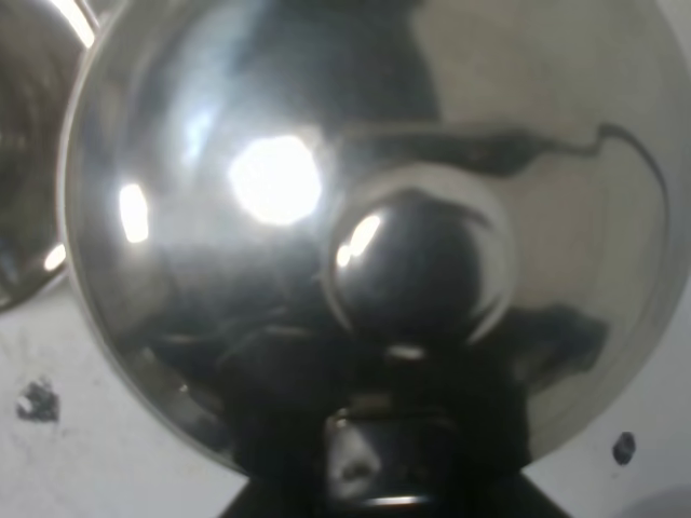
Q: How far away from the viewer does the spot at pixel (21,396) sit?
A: Roughly 17.5 centimetres.
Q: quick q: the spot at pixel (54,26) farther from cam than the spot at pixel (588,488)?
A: no
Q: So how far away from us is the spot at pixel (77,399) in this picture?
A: Around 17.8 centimetres.
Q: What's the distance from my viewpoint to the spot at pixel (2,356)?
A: Estimated at 17.2 centimetres.
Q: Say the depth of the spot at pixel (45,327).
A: Its depth is about 17.3 centimetres.
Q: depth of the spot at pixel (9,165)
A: 16.4 centimetres or so.
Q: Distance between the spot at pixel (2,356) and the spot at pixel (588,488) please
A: The distance is about 18.7 centimetres.
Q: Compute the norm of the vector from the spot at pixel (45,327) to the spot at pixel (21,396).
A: Just about 2.0 centimetres.
